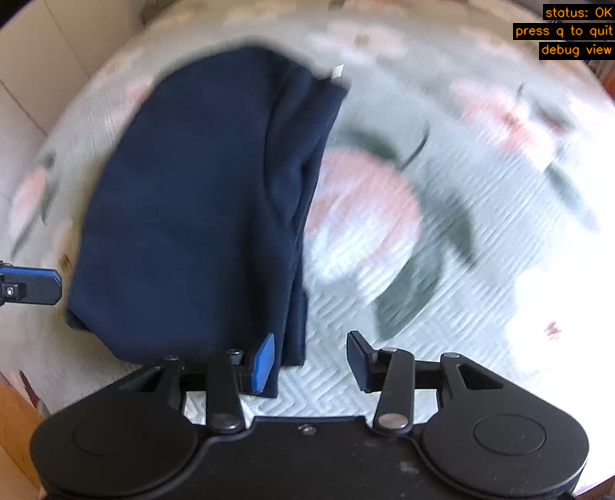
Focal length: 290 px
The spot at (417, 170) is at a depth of 332 mm.
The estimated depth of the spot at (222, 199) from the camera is 243 mm.
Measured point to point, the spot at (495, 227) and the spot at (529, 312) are 112 mm apart.
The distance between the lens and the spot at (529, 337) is 253 mm.
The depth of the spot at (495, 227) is 302 mm.
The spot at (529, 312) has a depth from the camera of 263 mm.
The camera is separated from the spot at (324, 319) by 270 mm.
